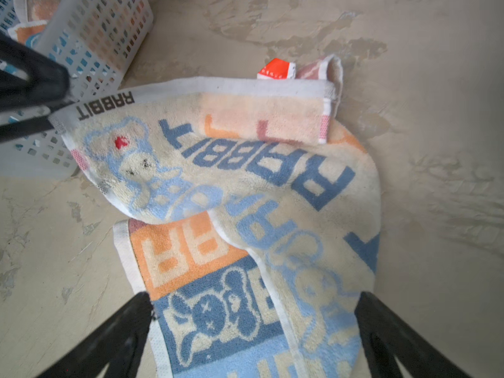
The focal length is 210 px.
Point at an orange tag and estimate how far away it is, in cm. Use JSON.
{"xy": [279, 70], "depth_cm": 20.0}
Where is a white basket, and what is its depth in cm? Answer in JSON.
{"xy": [94, 33], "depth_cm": 26.0}
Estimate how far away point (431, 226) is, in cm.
16.0
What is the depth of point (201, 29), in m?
0.31
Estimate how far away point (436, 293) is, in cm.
14.8
